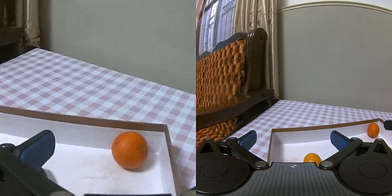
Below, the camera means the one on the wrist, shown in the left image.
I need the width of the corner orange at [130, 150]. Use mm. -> 42 millimeters
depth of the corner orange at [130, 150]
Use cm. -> 23.4 centimeters
